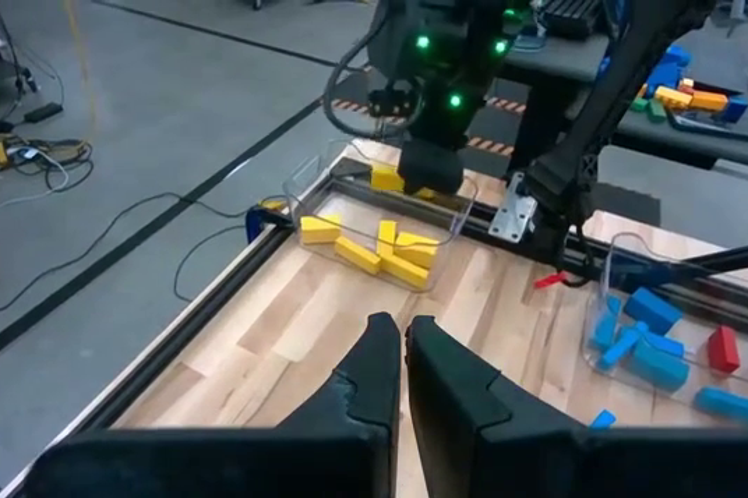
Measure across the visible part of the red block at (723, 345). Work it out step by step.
Actual size ≈ 5.8 cm
Edges: (723, 327), (723, 371)
Apparent size = 371 - 327 = 44 px
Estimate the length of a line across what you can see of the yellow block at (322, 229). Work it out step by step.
Actual size ≈ 5.9 cm
Edges: (300, 229), (339, 229)
Apparent size = 339 - 300 = 39 px
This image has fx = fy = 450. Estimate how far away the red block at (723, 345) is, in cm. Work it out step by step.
Depth = focal length · actual size / apparent size = 450 · 5.8 / 44 = 59.3 cm
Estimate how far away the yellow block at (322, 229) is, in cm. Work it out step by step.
Depth = focal length · actual size / apparent size = 450 · 5.9 / 39 = 68.1 cm
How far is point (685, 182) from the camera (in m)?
2.386
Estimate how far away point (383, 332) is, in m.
0.093
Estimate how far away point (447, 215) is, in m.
0.749
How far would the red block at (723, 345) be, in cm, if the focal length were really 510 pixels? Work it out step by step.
Depth = focal length · actual size / apparent size = 510 · 5.8 / 44 = 67.2 cm
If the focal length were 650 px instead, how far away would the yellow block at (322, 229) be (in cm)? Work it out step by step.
Depth = focal length · actual size / apparent size = 650 · 5.9 / 39 = 98.3 cm
